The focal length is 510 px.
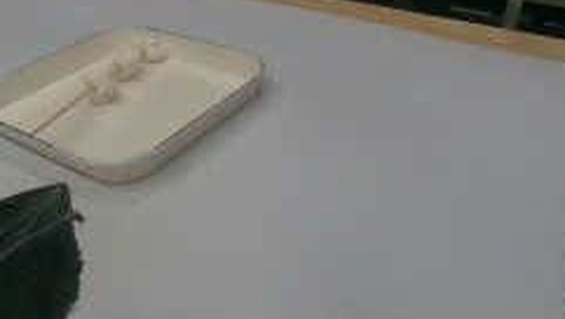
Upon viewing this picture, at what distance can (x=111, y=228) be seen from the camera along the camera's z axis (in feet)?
0.798

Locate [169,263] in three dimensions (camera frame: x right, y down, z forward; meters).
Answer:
(-0.050, 0.046, 0.224)

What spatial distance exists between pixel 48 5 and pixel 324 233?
1.362 feet

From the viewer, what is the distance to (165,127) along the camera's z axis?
312mm

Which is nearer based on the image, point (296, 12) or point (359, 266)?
point (359, 266)

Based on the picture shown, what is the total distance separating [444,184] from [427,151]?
0.097 ft

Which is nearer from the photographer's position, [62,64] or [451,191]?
[451,191]

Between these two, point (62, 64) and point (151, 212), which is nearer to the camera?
point (151, 212)

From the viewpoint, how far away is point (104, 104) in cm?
33.8

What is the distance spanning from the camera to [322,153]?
0.291 meters

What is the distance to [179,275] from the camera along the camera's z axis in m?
0.218

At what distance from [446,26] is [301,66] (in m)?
0.172

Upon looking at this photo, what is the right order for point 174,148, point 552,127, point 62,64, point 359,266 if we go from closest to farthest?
point 359,266, point 174,148, point 552,127, point 62,64

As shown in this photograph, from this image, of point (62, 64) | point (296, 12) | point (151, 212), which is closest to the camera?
point (151, 212)

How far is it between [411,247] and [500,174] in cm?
7.8

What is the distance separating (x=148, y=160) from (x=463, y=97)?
0.207 meters

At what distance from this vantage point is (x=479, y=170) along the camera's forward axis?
0.276 metres

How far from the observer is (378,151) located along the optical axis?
292 millimetres

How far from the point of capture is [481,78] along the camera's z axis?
0.362 metres

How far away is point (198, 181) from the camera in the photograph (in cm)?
27.2

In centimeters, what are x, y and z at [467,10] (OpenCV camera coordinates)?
(61.2, -49.3, 171.5)

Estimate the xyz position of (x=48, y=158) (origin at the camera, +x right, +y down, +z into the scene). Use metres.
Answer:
(-0.135, -0.001, 0.289)

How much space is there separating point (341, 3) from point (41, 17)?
30.3cm
